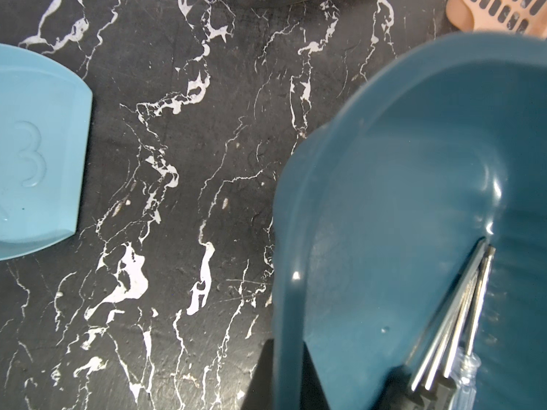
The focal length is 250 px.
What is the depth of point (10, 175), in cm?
18.4
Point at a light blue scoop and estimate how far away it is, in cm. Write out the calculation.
Position in the image: (18, 102)
Opposite edges: (17, 47), (17, 255)
Span in the image = 255 - 47 = 208 px
Physical span ≈ 14.7 cm
Depth = focal length × physical span / span in the image = 250 × 14.7 / 208 = 17.7 cm
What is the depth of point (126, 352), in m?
0.18
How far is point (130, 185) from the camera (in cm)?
19.3
